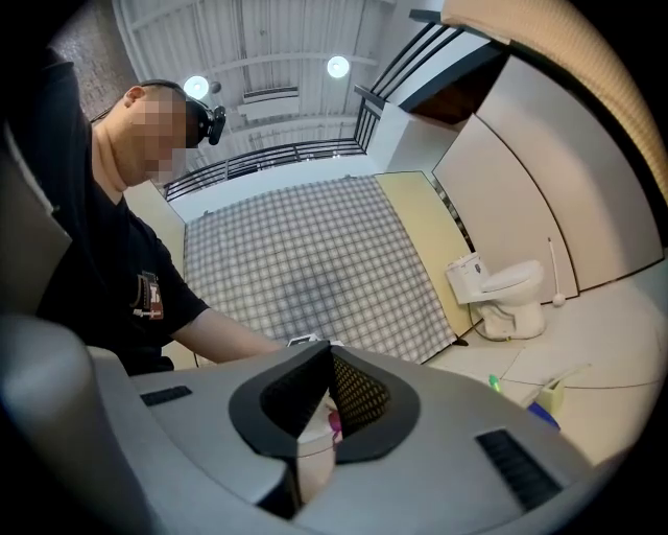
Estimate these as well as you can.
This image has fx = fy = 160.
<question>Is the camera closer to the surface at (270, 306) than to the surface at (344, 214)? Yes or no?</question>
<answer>Yes.</answer>
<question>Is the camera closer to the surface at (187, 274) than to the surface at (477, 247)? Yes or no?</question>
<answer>Yes.</answer>
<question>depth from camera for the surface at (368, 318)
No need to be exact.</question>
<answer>About 104 cm.</answer>
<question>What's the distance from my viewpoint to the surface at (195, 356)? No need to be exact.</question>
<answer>About 86 cm.</answer>
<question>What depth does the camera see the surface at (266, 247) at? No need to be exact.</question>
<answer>About 115 cm.</answer>
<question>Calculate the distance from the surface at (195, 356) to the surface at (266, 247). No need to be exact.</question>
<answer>About 101 cm.</answer>
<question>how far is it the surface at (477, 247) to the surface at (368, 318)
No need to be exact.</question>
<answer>About 140 cm.</answer>
